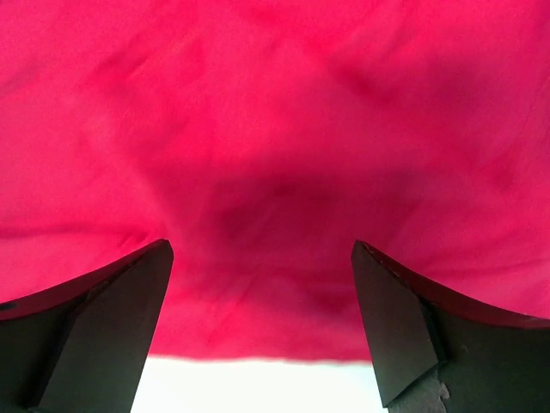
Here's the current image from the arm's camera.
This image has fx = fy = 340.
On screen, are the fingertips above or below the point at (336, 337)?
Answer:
Above.
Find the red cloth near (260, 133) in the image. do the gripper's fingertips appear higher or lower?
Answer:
Lower.
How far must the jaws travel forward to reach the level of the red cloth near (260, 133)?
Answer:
About 2 in.
